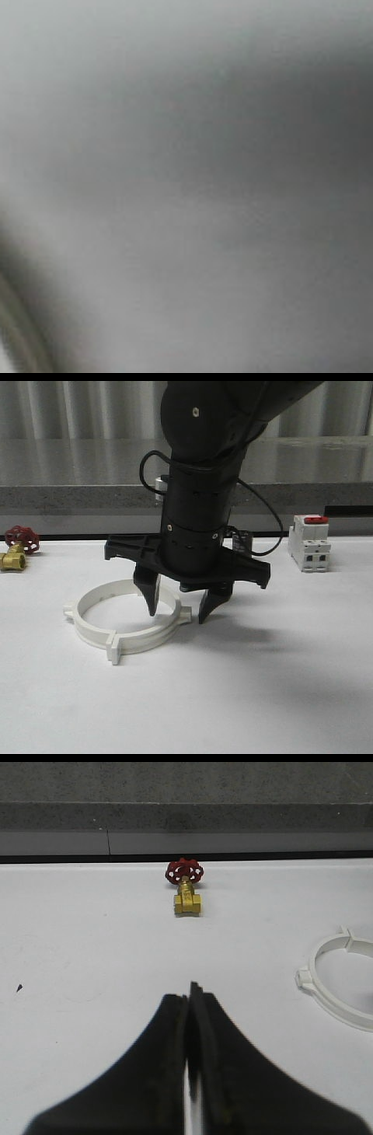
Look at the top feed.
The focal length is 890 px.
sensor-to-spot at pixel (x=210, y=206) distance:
5.0 in
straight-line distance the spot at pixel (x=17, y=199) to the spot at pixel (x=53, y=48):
0.9 in
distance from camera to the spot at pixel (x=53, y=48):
5.0 in
